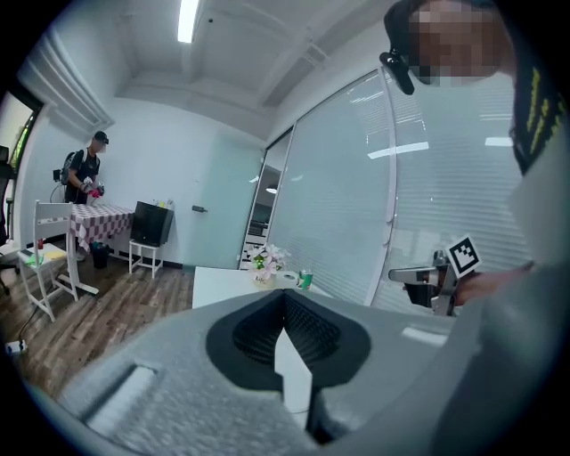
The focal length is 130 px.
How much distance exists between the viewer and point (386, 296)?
45.1 cm

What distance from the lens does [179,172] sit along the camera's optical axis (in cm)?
167.4

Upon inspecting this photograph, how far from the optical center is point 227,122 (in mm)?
1953

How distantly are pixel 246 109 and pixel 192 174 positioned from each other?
1.68 metres

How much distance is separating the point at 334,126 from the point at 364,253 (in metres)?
1.00

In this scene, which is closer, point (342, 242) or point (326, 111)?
point (342, 242)

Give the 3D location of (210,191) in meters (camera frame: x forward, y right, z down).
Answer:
(1.959, -1.190, -0.528)

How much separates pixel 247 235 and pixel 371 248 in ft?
6.88

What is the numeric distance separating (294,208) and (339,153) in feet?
1.85

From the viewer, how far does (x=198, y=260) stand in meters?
1.96

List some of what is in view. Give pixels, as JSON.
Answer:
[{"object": "person", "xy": [84, 169]}]

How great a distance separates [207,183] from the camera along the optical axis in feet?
6.31

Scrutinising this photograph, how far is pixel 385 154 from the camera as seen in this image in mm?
553

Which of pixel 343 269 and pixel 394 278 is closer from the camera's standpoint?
pixel 394 278

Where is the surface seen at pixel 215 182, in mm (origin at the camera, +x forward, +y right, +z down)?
(1975, -1129, -692)

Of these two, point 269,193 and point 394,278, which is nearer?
point 394,278

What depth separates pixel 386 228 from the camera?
0.51 meters

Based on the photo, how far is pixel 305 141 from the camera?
48.35 inches
